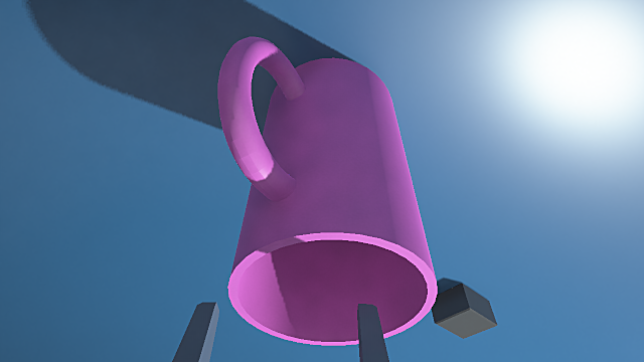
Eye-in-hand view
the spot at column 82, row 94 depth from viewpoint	19.9cm
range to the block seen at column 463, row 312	29.7cm
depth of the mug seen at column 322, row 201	11.0cm
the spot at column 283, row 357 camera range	41.4cm
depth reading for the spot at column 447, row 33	17.5cm
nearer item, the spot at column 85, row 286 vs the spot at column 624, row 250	the spot at column 624, row 250
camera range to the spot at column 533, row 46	17.8cm
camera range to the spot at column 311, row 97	15.8cm
